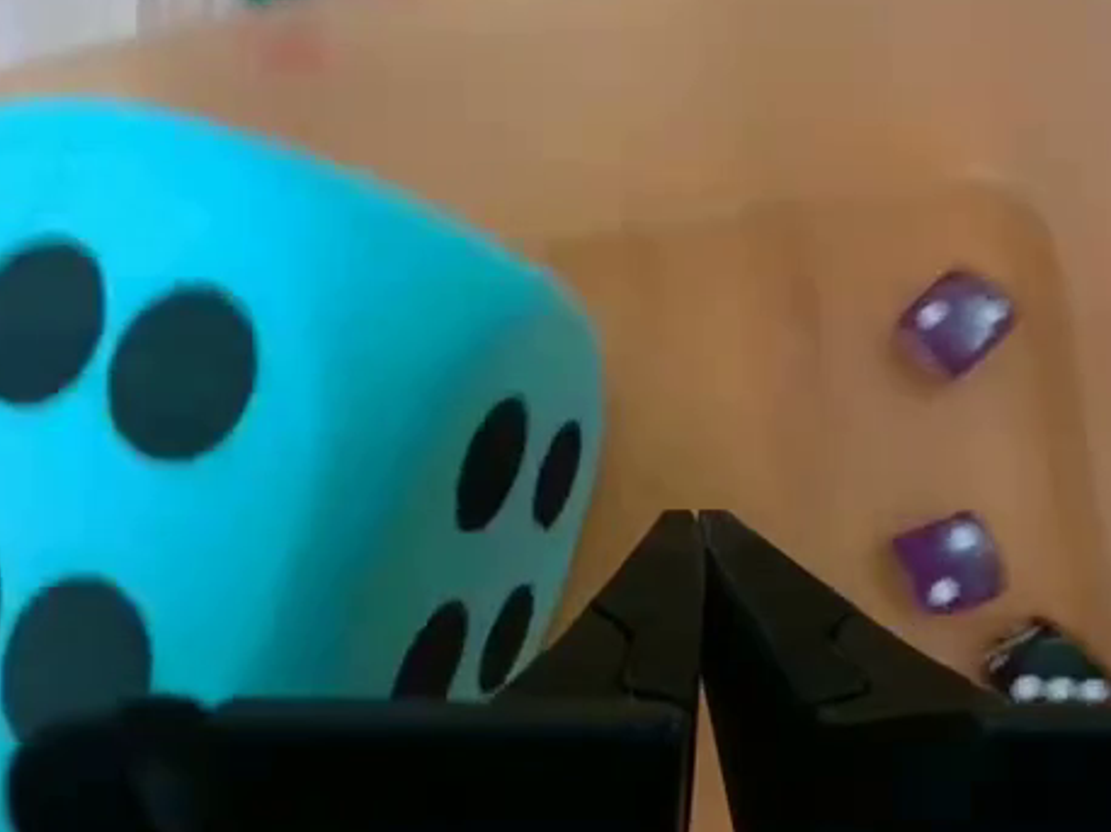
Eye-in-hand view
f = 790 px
Q: To get the teal die at (224, 389) over to the purple die at (947, 551), would it have to move closer to the camera or farther from the camera?
a. closer
b. farther
A: b
Q: The purple die at (947, 551) stays where it is. Does the teal die at (224, 389) need to be moved left or right to reach it?
a. right
b. left
A: a
Q: Is the 30 mm finger gap wide enough to fit the purple die at (947, 551)?
a. Yes
b. No
A: a
